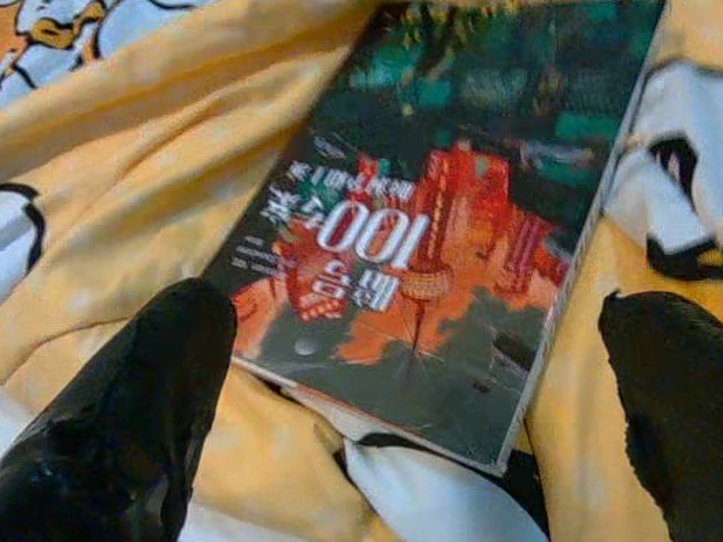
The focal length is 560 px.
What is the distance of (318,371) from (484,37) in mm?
167

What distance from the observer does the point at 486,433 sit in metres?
0.16

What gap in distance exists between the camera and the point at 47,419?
0.210ft

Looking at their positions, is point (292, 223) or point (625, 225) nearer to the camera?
point (625, 225)

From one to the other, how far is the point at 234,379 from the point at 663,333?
164 millimetres

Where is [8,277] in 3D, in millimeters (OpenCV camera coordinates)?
(-169, 3, 268)

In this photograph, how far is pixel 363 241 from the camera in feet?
0.70

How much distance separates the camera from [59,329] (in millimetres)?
240

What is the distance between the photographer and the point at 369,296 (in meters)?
0.20

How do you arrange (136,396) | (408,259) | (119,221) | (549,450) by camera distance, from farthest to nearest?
(119,221), (408,259), (549,450), (136,396)

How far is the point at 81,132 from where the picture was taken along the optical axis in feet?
0.93

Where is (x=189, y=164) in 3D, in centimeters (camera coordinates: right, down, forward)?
(-8.0, -4.9, 25.8)

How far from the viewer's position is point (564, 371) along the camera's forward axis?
166mm

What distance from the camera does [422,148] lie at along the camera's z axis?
0.749 feet

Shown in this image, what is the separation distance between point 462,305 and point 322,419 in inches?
2.43

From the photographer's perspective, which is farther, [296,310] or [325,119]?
[325,119]

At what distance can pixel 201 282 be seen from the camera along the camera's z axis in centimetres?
9.6

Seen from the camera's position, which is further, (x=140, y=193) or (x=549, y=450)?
(x=140, y=193)

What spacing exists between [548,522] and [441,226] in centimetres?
10.3

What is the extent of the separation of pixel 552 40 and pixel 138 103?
0.20 metres

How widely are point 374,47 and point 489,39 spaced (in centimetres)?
5.7

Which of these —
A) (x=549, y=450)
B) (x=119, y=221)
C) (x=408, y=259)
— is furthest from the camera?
(x=119, y=221)

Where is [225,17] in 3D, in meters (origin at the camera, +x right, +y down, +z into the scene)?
(-0.068, -0.126, 0.273)
